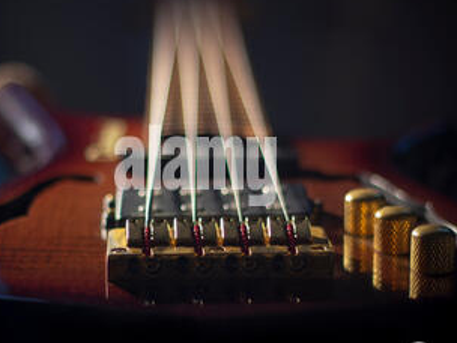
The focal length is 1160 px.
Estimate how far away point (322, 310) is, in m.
0.366
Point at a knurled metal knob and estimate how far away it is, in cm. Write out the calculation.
Position in the image: (432, 250)
Edge pixels: (432, 224), (433, 274)
Span in pixels = sqrt((433 - 432)^2 + (274 - 224)^2) = 50 px
Physical span: about 1.7 cm
Depth = focal length * physical span / span in pixels = 1160 * 1.7 / 50 = 39.4 cm
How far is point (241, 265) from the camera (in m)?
0.386
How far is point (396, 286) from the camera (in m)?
0.388
